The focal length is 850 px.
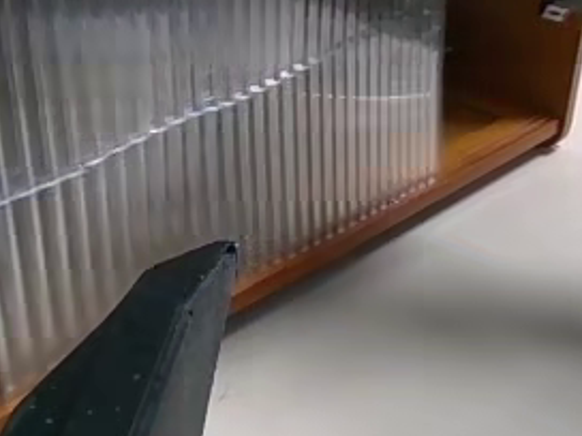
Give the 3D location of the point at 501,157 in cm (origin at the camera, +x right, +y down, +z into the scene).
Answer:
(11.6, -3.4, 45.8)

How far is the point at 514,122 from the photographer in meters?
0.484

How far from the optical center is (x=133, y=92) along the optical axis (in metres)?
0.261

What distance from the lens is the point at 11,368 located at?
263 mm

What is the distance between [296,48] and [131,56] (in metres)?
0.069

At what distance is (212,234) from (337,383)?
0.230 feet

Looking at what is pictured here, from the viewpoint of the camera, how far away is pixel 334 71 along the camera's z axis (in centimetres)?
32.5

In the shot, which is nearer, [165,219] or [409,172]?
[165,219]

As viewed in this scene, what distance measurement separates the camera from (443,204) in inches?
17.25

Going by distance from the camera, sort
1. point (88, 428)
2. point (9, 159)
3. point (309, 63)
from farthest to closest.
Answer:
point (309, 63) → point (9, 159) → point (88, 428)

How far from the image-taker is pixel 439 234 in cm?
41.0

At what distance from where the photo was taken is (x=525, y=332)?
13.35 inches

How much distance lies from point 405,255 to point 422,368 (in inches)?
3.35

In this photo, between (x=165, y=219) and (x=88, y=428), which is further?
(x=165, y=219)

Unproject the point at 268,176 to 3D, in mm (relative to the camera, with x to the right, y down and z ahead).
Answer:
(-7, -15, 316)

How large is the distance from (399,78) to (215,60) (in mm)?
106

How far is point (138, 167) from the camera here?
0.893 ft

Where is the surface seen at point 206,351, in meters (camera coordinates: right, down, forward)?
(-0.009, 0.015, 0.098)

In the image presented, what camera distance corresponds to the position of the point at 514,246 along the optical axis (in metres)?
0.402

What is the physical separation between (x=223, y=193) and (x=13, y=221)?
0.253 feet

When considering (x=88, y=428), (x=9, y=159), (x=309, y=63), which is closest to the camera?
(x=88, y=428)

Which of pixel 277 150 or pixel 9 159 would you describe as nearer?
pixel 9 159

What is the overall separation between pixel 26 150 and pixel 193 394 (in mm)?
168
